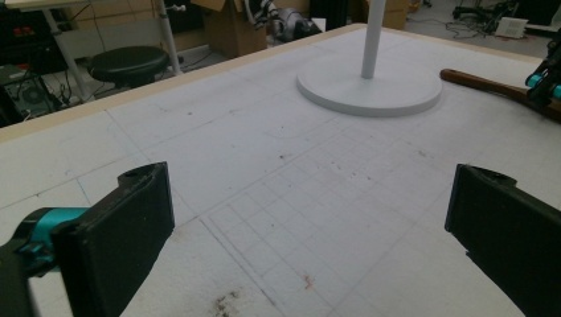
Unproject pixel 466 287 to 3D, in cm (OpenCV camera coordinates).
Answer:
(12.1, 8.4, 18.4)

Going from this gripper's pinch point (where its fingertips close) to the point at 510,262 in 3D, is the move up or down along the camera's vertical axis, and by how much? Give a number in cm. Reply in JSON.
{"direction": "down", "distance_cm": 1.9}

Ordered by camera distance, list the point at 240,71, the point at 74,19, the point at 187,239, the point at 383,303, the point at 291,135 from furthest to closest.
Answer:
the point at 74,19 → the point at 240,71 → the point at 291,135 → the point at 187,239 → the point at 383,303

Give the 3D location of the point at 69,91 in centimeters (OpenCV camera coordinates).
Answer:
(-127.6, -40.3, 172.7)

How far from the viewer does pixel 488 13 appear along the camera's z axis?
301.2cm

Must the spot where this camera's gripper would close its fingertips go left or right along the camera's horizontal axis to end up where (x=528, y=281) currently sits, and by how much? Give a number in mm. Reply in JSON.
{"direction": "right", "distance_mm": 47}

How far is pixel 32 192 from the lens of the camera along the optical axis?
263 millimetres

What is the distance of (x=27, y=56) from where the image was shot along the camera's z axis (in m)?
1.823

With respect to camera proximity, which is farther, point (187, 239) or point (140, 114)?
point (140, 114)

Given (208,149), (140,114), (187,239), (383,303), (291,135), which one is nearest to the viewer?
(383,303)

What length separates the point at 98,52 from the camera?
158.4cm

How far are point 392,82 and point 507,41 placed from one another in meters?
3.051

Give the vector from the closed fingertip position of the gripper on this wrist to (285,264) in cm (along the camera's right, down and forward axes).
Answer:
(-0.7, 6.8, 8.7)

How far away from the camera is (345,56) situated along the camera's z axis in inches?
20.44

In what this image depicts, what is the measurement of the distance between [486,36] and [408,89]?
3.149m

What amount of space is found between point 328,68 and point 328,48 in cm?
16.0

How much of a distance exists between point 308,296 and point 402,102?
28.6cm

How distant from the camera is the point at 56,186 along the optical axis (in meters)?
0.268

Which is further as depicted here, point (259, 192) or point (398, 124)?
point (398, 124)

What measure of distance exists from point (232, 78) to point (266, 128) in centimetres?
17.3

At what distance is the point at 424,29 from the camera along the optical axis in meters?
2.977

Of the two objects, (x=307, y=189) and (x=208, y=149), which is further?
(x=208, y=149)

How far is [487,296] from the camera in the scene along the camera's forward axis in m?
0.179

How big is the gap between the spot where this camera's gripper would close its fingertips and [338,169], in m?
0.179

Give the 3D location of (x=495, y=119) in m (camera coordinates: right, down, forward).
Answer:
(0.279, -0.050, 0.367)

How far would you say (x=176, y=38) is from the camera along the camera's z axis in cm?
237.7
